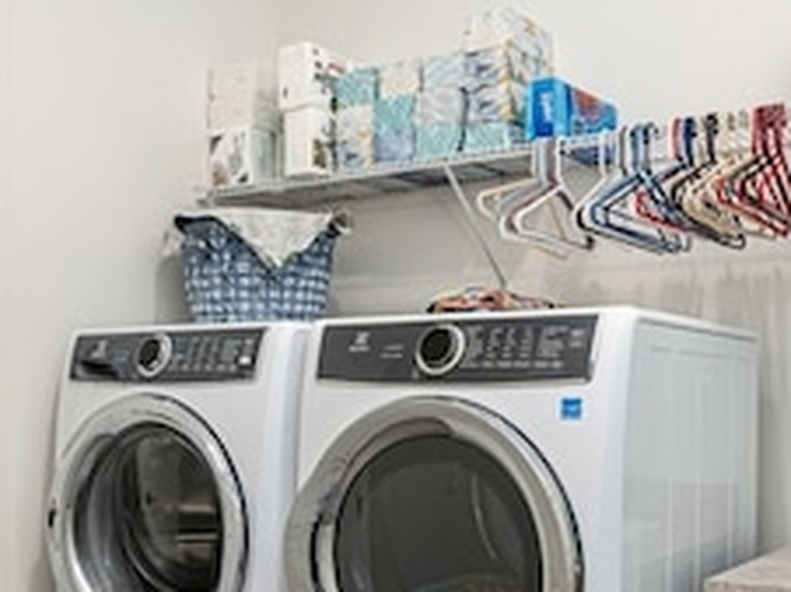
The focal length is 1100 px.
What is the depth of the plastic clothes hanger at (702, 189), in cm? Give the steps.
Endpoints: (692, 118), (722, 247)
Real span ≈ 25.9 cm
Apparent span = √((722 - 692)² + (247 - 118)²) = 132 px
Distance = focal length · real span / apparent span = 1100 · 25.9 / 132 = 215.8 cm
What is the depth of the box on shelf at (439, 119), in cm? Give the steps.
Endpoints: (442, 88), (442, 159)
Real span ≈ 16.1 cm
Apparent span = 159 - 88 = 71 px
Distance = focal length · real span / apparent span = 1100 · 16.1 / 71 = 249.4 cm
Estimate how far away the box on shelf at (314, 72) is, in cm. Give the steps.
Endpoints: (275, 67), (353, 67)
Real span ≈ 19.3 cm
Apparent span = 353 - 275 = 78 px
Distance = focal length · real span / apparent span = 1100 · 19.3 / 78 = 272.2 cm
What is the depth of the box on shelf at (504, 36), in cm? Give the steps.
Endpoints: (468, 20), (555, 58)
Real span ≈ 21.5 cm
Apparent span = √((555 - 468)² + (58 - 20)²) = 95 px
Distance = focal length · real span / apparent span = 1100 · 21.5 / 95 = 248.9 cm
